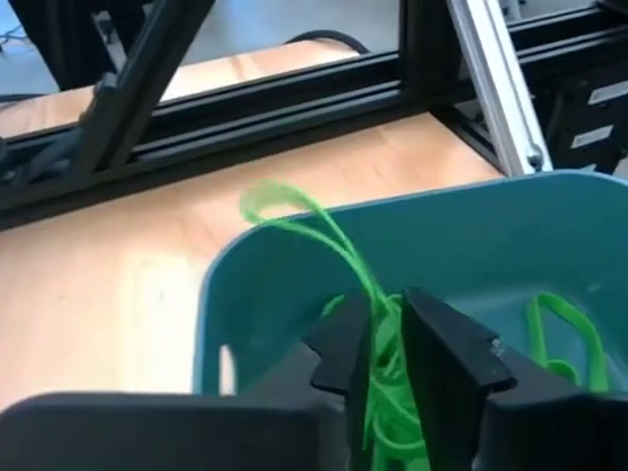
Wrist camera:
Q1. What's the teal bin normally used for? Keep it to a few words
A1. holding or storing items

Q2. I'd like the distance from the camera to the spot at pixel x=480, y=224.
A2. 16.8 cm

Q3. Which sits further from the lens, the black frame rail near x=266, y=105 or the spot at pixel x=7, y=168?
A3. The black frame rail near x=266, y=105

Q4. Could you work out the distance between the black frame rail near x=266, y=105 and the spot at pixel x=480, y=224?
A4. 19.0 cm

Q5. From the camera's point of view, is the spot at pixel x=35, y=29 or the spot at pixel x=589, y=234 farther away?
A5. The spot at pixel x=35, y=29

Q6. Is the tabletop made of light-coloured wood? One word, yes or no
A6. Yes

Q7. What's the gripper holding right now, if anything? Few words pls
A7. a tangle of bright green cord

